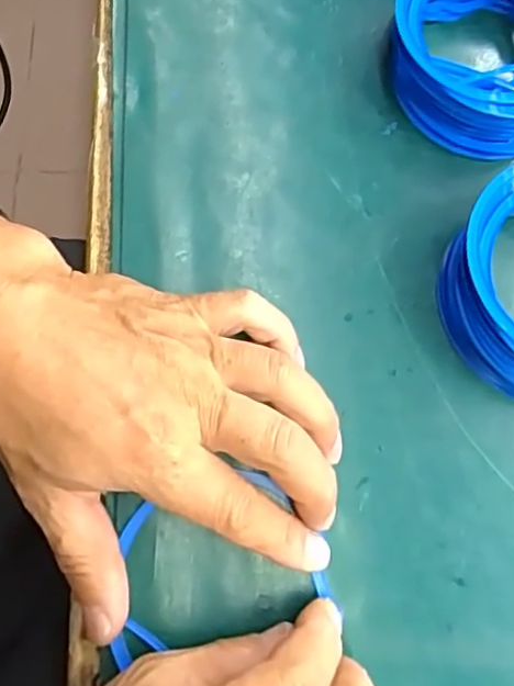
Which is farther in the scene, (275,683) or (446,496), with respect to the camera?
(446,496)

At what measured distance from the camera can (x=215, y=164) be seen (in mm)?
317

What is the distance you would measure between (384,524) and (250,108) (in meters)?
0.201

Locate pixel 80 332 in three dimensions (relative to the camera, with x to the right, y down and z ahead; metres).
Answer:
(-0.068, -0.006, 0.251)

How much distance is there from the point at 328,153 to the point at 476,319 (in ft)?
0.345

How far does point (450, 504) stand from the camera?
0.306 m

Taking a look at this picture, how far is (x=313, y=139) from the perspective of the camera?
321 mm

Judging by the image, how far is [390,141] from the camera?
1.074ft

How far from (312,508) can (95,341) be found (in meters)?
0.107

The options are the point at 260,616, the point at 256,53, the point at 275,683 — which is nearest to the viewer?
the point at 275,683

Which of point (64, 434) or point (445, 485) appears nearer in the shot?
point (64, 434)

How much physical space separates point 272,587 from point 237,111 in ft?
0.710

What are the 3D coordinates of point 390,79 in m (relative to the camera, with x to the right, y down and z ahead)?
(0.069, -0.138, 0.325)

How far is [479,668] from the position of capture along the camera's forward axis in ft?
0.977

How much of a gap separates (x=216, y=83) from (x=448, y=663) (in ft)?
0.898

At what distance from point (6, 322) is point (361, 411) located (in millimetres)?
157

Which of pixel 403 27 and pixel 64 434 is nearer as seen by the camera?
pixel 64 434

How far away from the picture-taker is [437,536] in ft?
0.997

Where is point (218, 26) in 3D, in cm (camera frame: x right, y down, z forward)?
(-2.1, -17.1, 32.5)

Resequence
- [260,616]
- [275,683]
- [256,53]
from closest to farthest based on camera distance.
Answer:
[275,683], [260,616], [256,53]

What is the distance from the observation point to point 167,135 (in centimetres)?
31.7

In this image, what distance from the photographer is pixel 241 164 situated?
0.317m

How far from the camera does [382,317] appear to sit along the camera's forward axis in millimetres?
315
